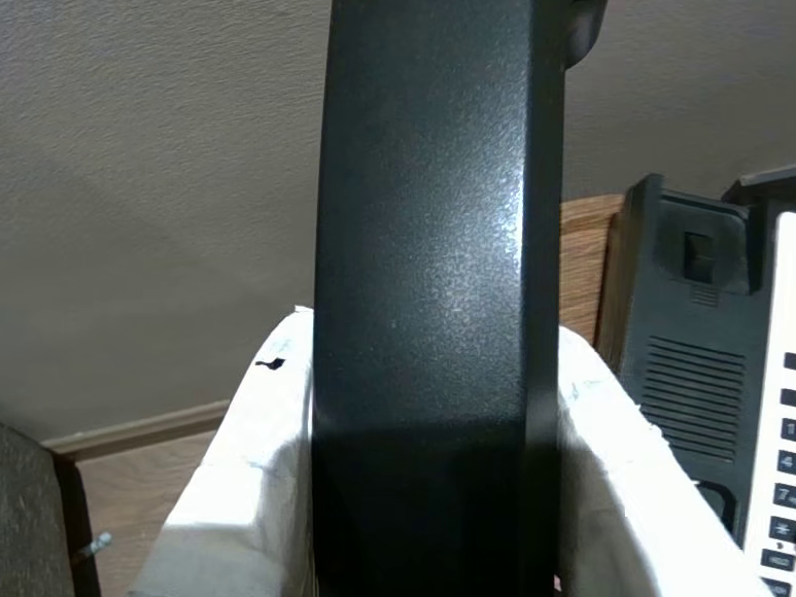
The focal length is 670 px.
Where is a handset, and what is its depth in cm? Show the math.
Location: (437, 248)
Edge pixels: (315, 329), (556, 351)
Apparent span = sqrt((556 - 315)^2 + (351 - 329)^2) = 242 px
Actual span ≈ 3.2 cm
Depth = focal length * actual span / apparent span = 670 * 3.2 / 242 = 8.9 cm
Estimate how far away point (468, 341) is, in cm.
8.6
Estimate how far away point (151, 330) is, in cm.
62.0
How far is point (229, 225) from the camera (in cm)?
48.6
